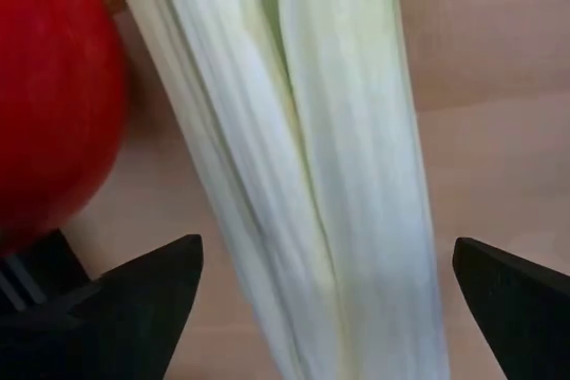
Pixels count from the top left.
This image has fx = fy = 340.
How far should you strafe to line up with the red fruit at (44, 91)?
6.3 centimeters left.
